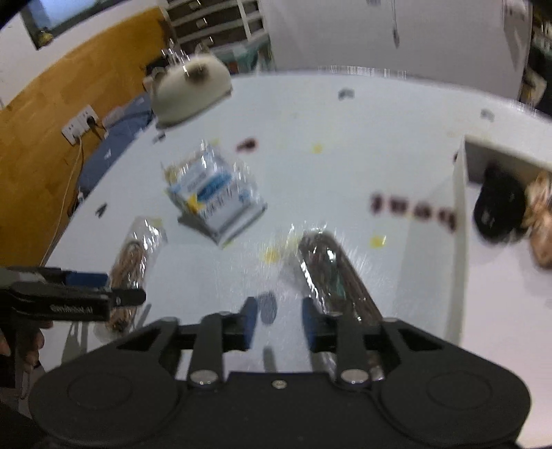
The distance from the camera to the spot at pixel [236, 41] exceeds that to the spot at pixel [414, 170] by 0.507 m.
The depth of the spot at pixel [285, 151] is 0.318 m.
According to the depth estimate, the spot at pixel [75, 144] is 0.724 m from the camera.
